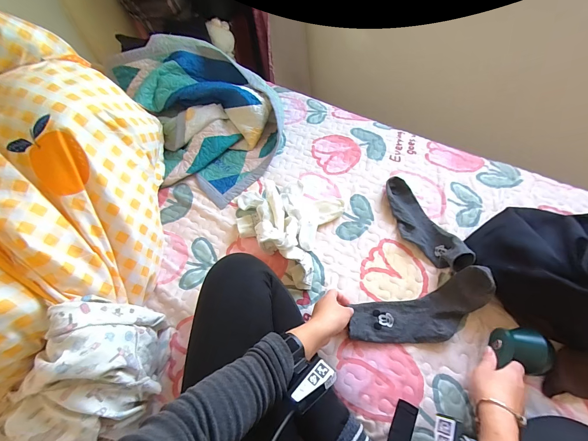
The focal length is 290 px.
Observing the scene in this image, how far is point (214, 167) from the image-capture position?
79.5 cm

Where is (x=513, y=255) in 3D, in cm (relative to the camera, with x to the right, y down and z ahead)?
(38.7, 6.1, 51.2)

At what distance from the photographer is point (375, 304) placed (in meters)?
0.560

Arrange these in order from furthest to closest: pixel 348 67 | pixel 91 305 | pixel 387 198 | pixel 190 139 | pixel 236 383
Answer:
pixel 348 67 > pixel 190 139 > pixel 387 198 > pixel 91 305 > pixel 236 383

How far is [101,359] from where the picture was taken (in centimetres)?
40.7

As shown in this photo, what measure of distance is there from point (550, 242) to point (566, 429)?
0.306 meters

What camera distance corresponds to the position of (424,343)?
52.5 cm

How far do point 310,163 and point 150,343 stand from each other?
546mm

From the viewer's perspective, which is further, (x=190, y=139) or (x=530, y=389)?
(x=190, y=139)

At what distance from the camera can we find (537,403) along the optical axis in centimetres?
45.1

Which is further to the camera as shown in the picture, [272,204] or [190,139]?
[190,139]

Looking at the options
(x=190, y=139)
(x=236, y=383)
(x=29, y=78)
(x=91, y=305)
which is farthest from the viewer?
(x=190, y=139)

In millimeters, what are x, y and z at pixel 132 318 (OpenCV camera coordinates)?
(-268, 162, 483)

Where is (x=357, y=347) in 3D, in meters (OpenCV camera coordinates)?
(0.116, 0.232, 0.532)

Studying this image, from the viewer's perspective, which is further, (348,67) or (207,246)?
(348,67)

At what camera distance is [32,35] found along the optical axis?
550mm

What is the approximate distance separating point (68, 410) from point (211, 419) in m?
0.261

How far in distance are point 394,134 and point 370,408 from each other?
668 mm

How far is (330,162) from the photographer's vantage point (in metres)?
0.779

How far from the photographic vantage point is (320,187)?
0.735 meters

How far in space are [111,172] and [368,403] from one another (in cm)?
58.9

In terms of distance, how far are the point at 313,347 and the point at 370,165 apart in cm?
49.5

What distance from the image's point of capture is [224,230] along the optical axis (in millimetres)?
692
